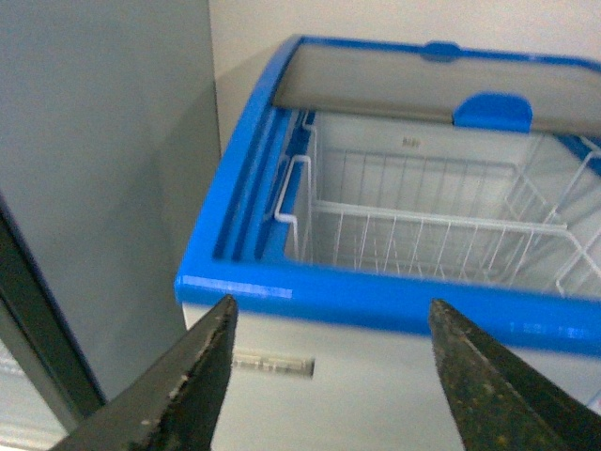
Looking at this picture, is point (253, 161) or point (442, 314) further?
point (253, 161)

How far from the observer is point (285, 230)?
1.091 feet

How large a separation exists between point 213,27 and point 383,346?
688 millimetres

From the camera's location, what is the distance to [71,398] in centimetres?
46.8

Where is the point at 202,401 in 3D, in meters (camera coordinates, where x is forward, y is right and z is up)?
(0.073, -0.019, -0.033)

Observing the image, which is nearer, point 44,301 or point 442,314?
point 442,314

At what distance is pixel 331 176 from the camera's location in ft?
2.552

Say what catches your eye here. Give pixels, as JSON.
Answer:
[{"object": "tall grey cabinet", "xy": [94, 188]}]

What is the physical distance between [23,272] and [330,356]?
0.312 m

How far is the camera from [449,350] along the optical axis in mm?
87

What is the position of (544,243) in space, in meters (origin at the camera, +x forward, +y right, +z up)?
(0.596, 0.391, -0.021)

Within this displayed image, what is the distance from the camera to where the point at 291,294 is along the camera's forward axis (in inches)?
9.40

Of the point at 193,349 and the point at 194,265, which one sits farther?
the point at 194,265

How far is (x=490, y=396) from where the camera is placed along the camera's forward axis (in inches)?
2.86

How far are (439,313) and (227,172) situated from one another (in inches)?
9.58

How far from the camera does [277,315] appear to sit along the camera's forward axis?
24.6cm

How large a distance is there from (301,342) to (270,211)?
125 millimetres

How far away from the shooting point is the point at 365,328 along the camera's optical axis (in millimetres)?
242
